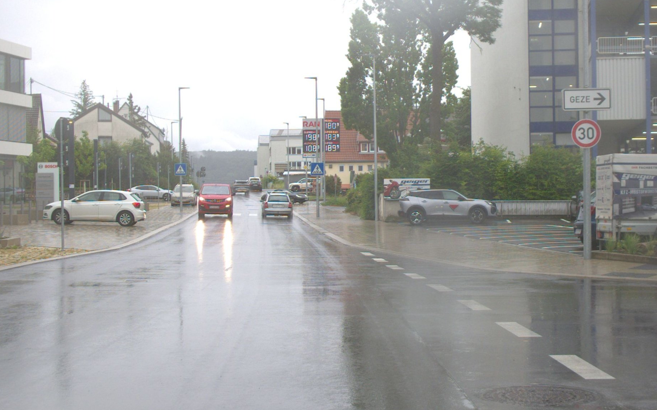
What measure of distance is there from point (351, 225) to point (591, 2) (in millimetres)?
18001

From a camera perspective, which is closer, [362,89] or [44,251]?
[44,251]

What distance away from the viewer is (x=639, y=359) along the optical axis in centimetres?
2557

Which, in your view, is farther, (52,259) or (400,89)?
(400,89)

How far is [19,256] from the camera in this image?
27.1 metres

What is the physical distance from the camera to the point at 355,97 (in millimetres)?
71609

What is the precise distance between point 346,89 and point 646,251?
4877cm

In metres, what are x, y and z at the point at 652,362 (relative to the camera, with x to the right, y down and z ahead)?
(6.74, 3.25, 25.62)

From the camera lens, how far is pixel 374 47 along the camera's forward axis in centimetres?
7262

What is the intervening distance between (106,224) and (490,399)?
4096 centimetres

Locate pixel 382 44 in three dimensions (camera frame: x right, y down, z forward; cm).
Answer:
(315, -927, 7139)

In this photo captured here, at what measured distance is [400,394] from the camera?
923 cm

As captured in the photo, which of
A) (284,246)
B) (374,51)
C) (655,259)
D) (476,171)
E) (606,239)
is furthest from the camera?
(374,51)

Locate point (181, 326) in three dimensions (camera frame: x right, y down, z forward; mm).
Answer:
(-9505, 7795, 79503)

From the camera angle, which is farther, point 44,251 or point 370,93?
point 370,93

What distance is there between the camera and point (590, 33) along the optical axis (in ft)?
216

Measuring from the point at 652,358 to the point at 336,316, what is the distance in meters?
44.5

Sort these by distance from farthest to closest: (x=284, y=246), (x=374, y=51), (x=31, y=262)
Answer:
(x=374, y=51) → (x=284, y=246) → (x=31, y=262)

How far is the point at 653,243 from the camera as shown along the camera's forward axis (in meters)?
25.1

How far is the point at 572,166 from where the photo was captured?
189 feet

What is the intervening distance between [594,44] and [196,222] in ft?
93.3

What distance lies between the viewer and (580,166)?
57662mm

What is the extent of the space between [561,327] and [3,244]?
13.5m
